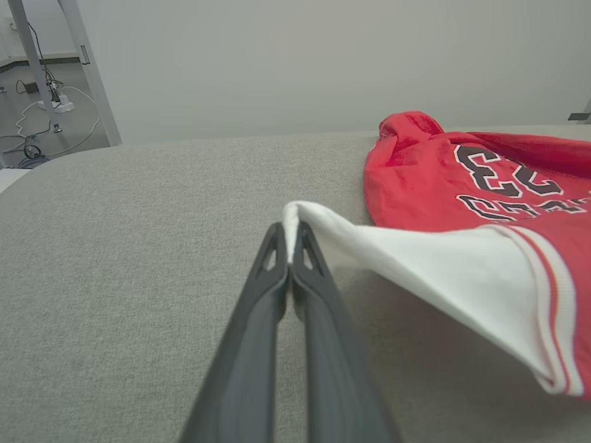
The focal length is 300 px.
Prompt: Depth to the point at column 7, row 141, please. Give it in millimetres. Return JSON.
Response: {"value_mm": 1226}

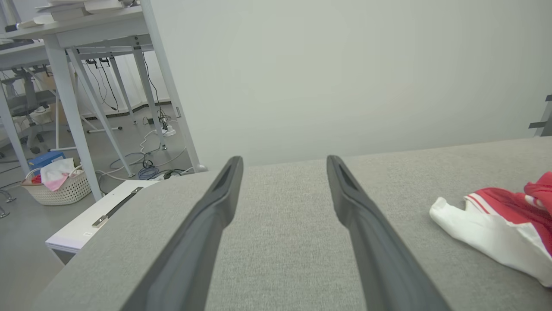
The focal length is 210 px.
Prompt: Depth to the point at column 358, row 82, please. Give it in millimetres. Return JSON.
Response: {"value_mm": 598}

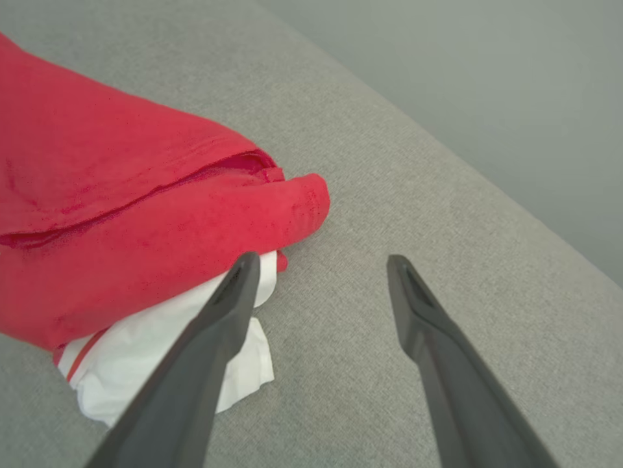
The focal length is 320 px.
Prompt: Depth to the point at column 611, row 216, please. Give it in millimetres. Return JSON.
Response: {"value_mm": 453}

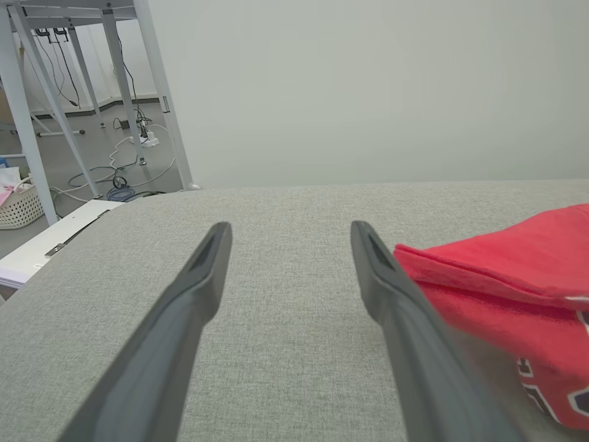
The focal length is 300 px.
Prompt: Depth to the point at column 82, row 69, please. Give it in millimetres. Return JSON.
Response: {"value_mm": 2024}

